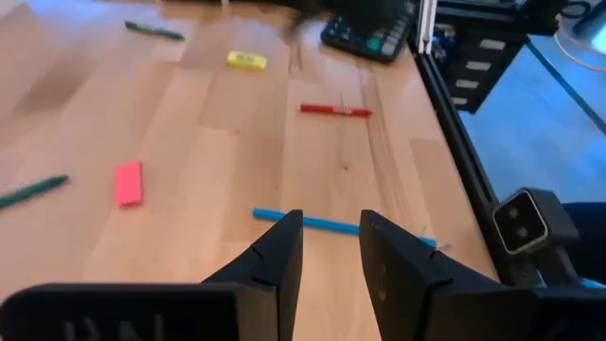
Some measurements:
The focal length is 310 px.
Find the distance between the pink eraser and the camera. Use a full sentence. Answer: From the lens, the pink eraser is about 268 millimetres away.
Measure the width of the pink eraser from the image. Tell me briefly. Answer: In reality, the pink eraser is 22 millimetres wide.
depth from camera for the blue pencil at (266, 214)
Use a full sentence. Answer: The photo places the blue pencil at (266, 214) at a depth of 265 millimetres.
